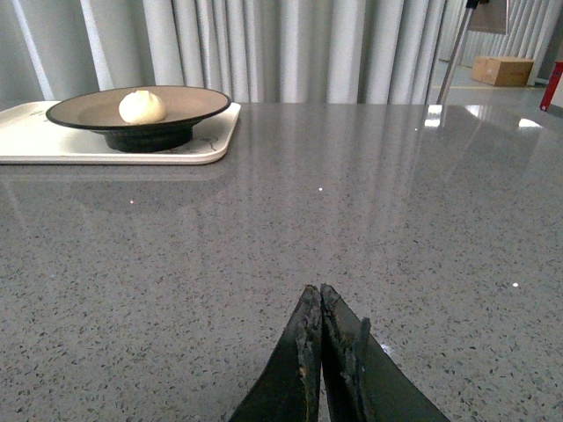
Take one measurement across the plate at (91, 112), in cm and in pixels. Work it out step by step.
Physical span ≈ 17.4 cm
Edge pixels: (48, 119), (203, 119)
Span in the image = 203 − 48 = 155 px
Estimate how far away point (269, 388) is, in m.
0.063
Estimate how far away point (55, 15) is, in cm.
62.7
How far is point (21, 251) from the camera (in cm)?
26.6
